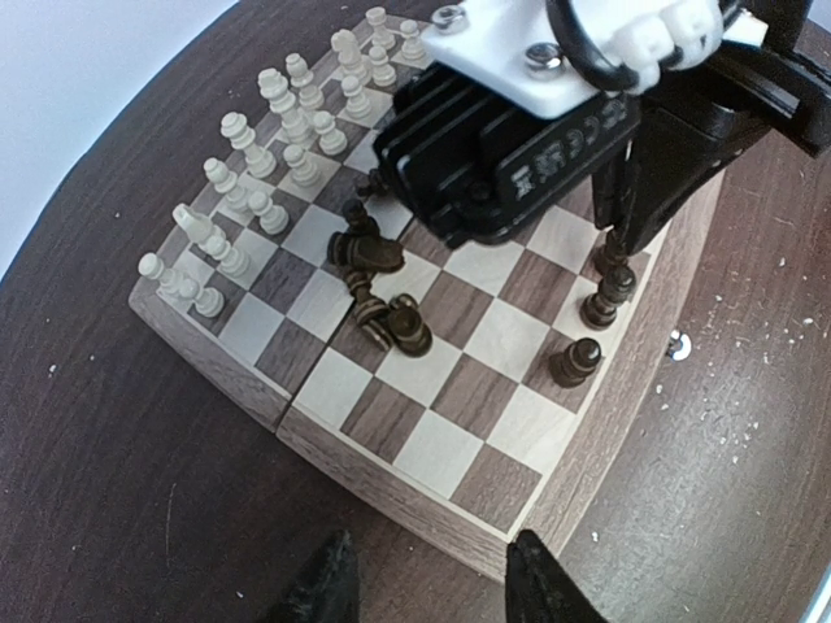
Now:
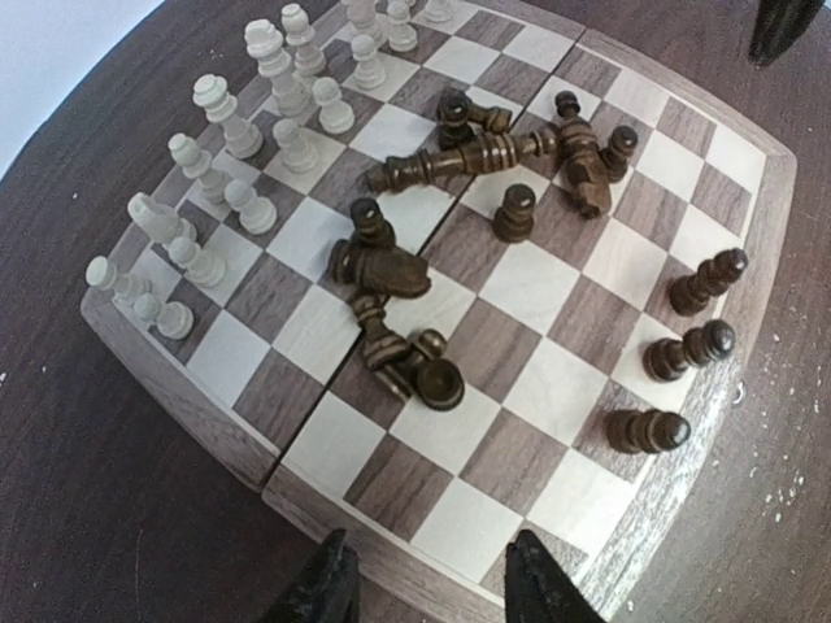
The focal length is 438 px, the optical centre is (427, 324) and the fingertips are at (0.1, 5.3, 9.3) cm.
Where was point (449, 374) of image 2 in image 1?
[412, 317]
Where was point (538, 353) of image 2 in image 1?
[490, 310]
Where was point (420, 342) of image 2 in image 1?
[396, 303]
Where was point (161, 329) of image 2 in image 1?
[198, 308]
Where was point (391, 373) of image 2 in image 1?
[374, 325]
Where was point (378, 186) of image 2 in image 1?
[364, 191]
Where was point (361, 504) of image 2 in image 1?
[354, 434]
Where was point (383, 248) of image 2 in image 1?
[368, 236]
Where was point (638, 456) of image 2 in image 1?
[578, 389]
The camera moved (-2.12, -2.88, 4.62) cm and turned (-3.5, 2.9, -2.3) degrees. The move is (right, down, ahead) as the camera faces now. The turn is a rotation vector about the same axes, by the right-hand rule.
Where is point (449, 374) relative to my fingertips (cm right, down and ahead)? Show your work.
In image 1: (412, 317)
Lens distortion: small
Corrected for the turn = (412, 317) rotated by (3.5, -2.9, 2.3) degrees = (391, 289)
Shift in y = 289 − 374 = -85 px
Pixels from centre = 289 − 324 = -35 px
Depth = (focal length × move down − pixels from centre × move ahead) ÷ shift = (438 × (-2.88) − (-35) × 4.62) ÷ (-85) = (-1261.44 − (-161.7)) ÷ (-85) = -1099.74 ÷ (-85) = 12.9 cm
Right of the camera = (x − centre x) × depth ÷ focal length = (449 − 427) × 12.9 ÷ 438 = 0.6 cm
Down from the camera = (y − centre y) × depth ÷ focal length = (374 − 324) × 12.9 ÷ 438 = 1.5 cm
Offset = (right, down, depth) − fingertips = (0.6, 1.5, 12.9) − (0.1, 5.3, 9.3) = (0.5, -3.8, 3.6) cm
Would the fingertips close on that exact spot? no
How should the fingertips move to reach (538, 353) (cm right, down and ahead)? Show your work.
In image 1: (490, 310)
Lens distortion: small
Corrected for the turn = (490, 310) rotated by (3.5, -2.9, 2.3) degrees = (469, 285)
Shift in x = 469 − 538 = -69 px
Pixels from centre = 469 − 427 = 42 px
Depth = (focal length × move right − pixels from centre × move ahead) ÷ shift = (438 × (-2.12) − 42 × 4.62) ÷ (-69) = (-928.56 − 194.04) ÷ (-69) = -1122.6 ÷ (-69) = 16.3 cm
Right of the camera = (x − centre x) × depth ÷ focal length = (538 − 427) × 16.3 ÷ 438 = 4.1 cm
Down from the camera = (y − centre y) × depth ÷ focal length = (353 − 324) × 16.3 ÷ 438 = 1.1 cm
Offset = (right, down, depth) − fingertips = (4.1, 1.1, 16.3) − (0.1, 5.3, 9.3) = (4.0, -4.2, 7.0) cm
Would the fingertips close on that exact spot? no
